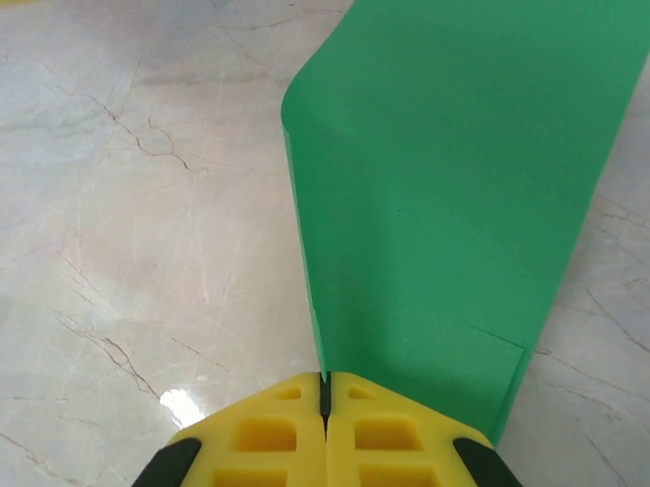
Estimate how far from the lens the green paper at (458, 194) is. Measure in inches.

4.3 in

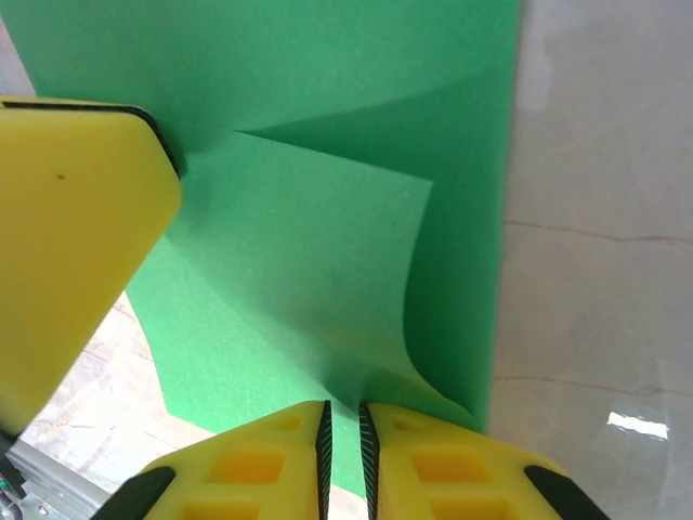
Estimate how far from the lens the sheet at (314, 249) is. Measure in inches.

3.0 in

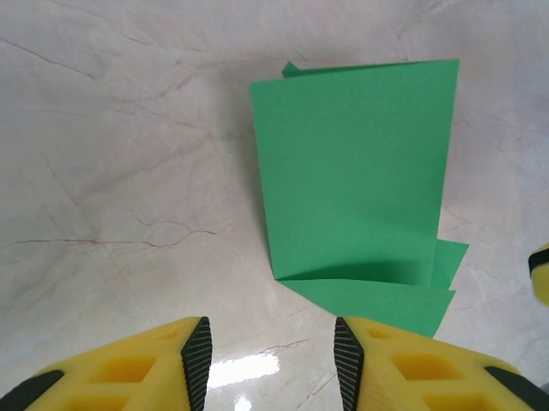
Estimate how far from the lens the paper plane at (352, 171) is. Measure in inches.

6.5 in

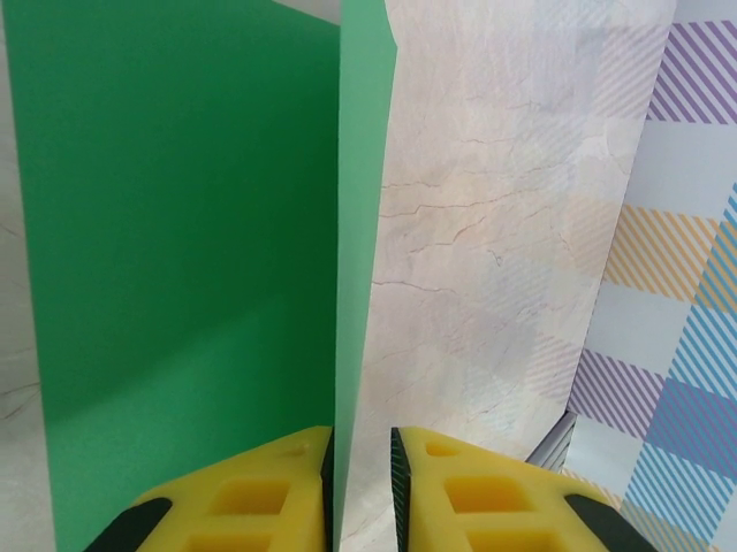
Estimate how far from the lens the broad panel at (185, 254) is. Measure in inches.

4.0 in

